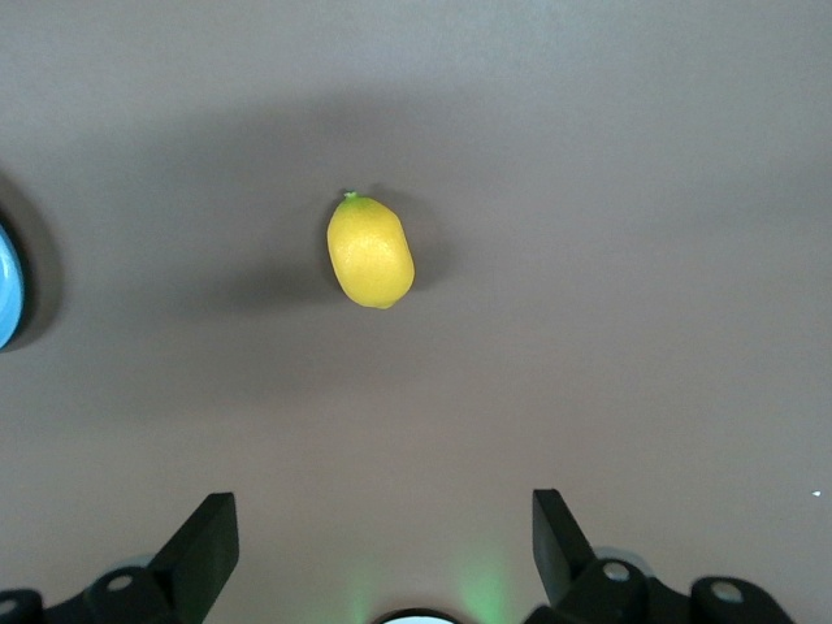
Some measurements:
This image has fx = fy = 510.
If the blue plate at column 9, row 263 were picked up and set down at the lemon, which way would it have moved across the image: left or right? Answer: Right.
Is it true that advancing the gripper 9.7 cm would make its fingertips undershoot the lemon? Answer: Yes.
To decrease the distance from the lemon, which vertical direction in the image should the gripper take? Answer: Up.
